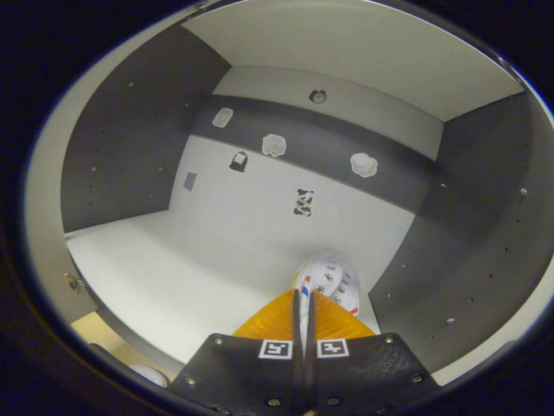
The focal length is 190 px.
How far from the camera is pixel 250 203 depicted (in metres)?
0.348

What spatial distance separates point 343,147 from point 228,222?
27.2 cm

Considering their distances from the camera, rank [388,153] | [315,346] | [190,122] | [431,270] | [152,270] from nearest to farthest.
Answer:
[315,346]
[431,270]
[152,270]
[388,153]
[190,122]

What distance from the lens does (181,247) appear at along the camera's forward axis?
297 mm

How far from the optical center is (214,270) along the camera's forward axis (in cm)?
27.2

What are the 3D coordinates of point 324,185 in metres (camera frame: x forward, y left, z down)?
(0.306, -0.081, -0.045)

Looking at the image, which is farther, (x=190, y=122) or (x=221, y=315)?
(x=190, y=122)

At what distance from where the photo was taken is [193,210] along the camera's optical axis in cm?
38.8

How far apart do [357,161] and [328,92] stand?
167mm

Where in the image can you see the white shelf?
[175, 266]

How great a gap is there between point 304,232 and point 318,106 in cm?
26.7

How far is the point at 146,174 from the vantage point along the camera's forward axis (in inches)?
11.51

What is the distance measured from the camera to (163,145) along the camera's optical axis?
0.300m

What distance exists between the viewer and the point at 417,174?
0.255 meters

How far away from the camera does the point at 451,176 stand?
180 mm

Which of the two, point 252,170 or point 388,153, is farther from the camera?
point 252,170

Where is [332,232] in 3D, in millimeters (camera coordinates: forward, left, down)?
(313, -98, 50)

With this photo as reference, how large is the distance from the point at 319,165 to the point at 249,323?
0.283 m
